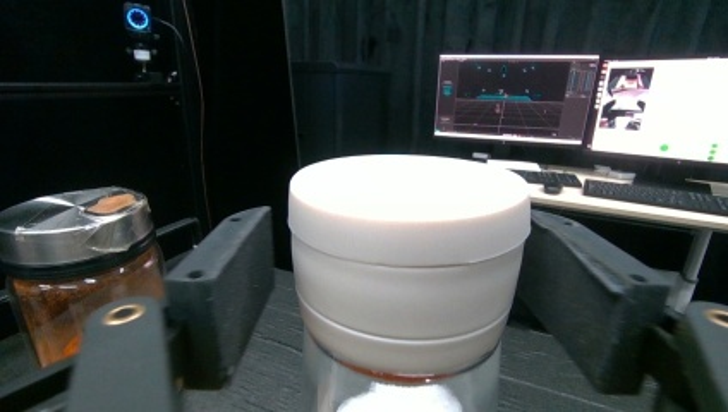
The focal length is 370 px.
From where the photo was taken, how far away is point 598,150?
1411 millimetres

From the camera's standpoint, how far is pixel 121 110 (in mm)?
1108

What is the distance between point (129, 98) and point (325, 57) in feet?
3.844

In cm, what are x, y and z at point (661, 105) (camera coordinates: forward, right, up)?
(128.4, 103.4, 34.7)

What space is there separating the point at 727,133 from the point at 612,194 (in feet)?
1.446

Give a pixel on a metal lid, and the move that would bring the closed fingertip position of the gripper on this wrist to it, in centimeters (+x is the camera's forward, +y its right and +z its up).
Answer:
(71,236), offset (2.5, -11.7, -0.5)

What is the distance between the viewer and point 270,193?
135.2 centimetres

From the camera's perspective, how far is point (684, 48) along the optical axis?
1399 mm

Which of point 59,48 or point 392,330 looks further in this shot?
point 59,48

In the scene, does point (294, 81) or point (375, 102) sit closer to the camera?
point (294, 81)

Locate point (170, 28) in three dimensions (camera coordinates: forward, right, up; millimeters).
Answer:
(1185, -616, 567)

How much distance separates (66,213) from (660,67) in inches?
65.41

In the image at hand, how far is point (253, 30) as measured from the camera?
1.181m

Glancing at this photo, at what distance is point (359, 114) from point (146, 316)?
1.595 meters

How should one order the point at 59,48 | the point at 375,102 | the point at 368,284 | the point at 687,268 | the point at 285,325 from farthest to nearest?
the point at 375,102 → the point at 687,268 → the point at 59,48 → the point at 285,325 → the point at 368,284

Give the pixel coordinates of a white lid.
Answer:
(409,215)

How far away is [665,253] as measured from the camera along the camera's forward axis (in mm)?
1380

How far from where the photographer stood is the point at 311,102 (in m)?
1.429

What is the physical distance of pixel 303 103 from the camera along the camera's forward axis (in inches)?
56.83
